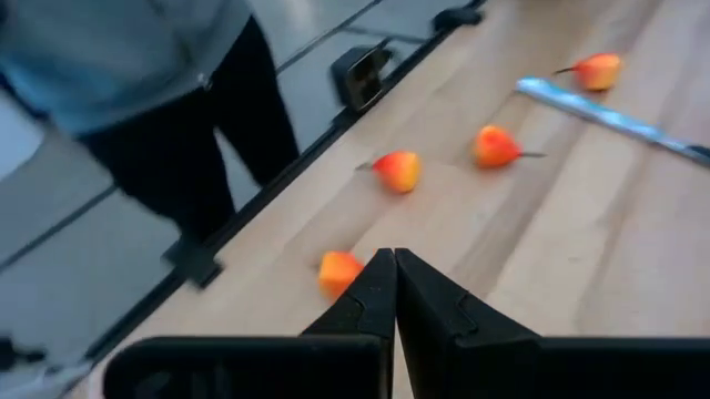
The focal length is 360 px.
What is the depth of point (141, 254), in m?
1.438
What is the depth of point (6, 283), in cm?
150.1
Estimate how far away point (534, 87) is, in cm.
31.7
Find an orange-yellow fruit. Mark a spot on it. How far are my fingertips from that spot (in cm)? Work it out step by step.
Where the fingertips would meet: pixel (391, 262), depth ≈ 10.9 cm
Orange-yellow fruit: pixel (341, 266), depth ≈ 22.3 cm
Ahead = object depth - fingertip depth = 22.3 - 10.9 = 11.4 cm
Right of the fingertips ≈ -2.1 cm
Down from the fingertips ≈ 2.2 cm
Straight-line distance = √(ahead² + right² + down²) = √(11.4² + (-2.1)² + 2.2²) = 11.8 cm
